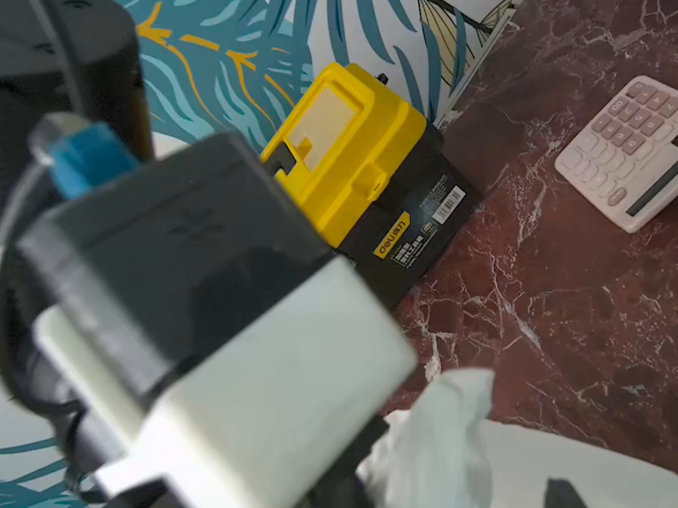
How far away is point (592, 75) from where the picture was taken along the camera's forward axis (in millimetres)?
470

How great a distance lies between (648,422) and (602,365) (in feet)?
0.175

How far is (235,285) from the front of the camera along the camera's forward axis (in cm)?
6.6

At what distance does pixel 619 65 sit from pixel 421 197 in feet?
0.821

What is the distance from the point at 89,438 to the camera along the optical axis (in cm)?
15.6

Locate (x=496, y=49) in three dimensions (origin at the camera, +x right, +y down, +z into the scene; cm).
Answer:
(21.6, -26.2, 61.1)

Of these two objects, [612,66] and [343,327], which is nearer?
[343,327]

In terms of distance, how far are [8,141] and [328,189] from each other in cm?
33.7

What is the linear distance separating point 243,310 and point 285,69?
1.983 ft

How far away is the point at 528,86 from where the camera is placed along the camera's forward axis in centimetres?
54.0

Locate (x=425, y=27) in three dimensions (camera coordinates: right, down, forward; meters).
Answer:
(0.128, -0.307, 0.669)

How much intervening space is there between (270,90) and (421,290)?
0.997ft

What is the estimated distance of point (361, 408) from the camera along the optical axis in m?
0.067

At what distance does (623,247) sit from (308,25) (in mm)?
452

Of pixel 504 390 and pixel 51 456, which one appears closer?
pixel 504 390

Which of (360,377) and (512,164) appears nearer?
(360,377)

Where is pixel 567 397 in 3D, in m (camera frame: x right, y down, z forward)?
(0.192, 0.112, 0.372)

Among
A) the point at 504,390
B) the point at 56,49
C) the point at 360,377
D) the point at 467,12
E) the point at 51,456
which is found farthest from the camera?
the point at 51,456

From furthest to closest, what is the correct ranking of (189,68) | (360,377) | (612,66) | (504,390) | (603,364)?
(189,68)
(612,66)
(504,390)
(603,364)
(360,377)

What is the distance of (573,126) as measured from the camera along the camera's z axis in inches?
18.36

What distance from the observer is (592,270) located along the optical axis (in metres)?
0.393

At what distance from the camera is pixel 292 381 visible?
64 millimetres

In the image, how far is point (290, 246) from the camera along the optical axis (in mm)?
70
